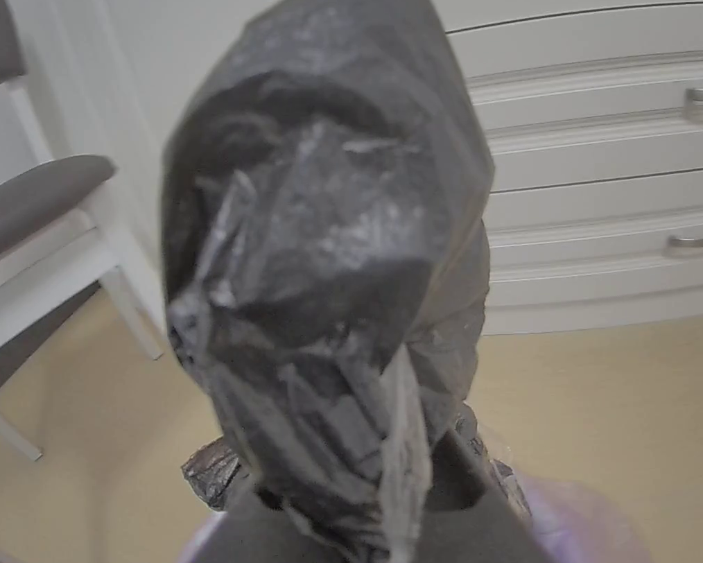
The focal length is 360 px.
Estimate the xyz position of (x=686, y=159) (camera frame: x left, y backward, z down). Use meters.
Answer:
(-0.382, -0.295, -0.112)

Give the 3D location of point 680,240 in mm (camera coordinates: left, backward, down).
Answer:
(-423, -362, -27)

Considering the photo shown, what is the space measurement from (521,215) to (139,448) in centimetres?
68.4

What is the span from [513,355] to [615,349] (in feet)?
0.50

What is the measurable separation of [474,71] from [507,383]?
0.41 meters

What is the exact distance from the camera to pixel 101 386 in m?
0.69

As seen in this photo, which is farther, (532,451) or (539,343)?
(539,343)

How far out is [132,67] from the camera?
1.332 feet

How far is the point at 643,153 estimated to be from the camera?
30.8 cm

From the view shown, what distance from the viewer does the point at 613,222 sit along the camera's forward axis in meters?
0.38

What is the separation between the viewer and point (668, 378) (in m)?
0.39

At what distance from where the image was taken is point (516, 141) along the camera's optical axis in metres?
0.34

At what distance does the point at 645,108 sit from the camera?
276 millimetres

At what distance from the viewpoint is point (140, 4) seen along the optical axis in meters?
0.34

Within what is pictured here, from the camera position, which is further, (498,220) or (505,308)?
(505,308)

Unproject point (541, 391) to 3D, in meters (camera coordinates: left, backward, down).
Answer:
(-0.254, -0.461, 0.159)

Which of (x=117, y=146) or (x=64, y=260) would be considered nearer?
(x=64, y=260)

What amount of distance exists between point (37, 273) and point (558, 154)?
51.3 centimetres

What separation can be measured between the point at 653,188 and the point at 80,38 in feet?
2.73

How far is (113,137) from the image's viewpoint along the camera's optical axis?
50.8 cm

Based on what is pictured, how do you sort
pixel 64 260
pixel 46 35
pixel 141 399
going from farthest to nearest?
pixel 141 399
pixel 46 35
pixel 64 260

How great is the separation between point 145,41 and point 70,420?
72.2 centimetres

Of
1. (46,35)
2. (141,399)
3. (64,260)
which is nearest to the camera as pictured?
(64,260)
